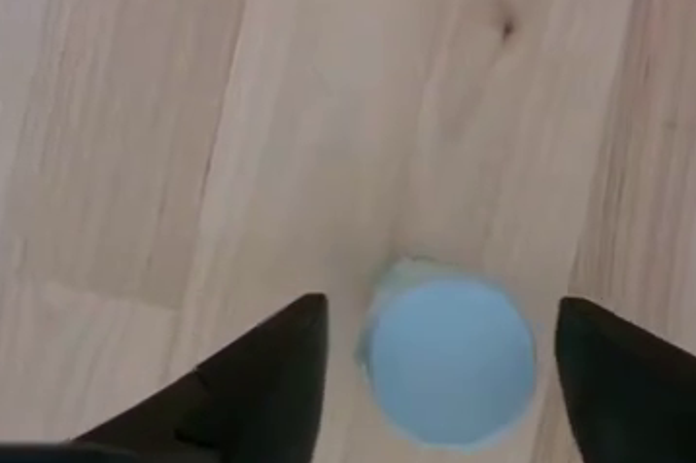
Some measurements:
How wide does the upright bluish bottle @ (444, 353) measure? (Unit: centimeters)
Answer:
2.8cm
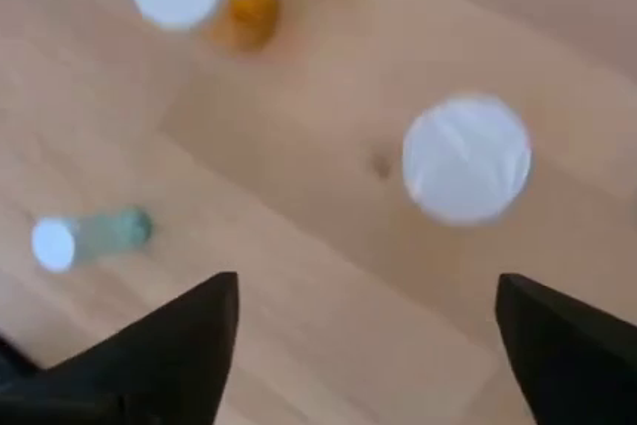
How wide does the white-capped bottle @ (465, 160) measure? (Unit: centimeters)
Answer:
4.4cm
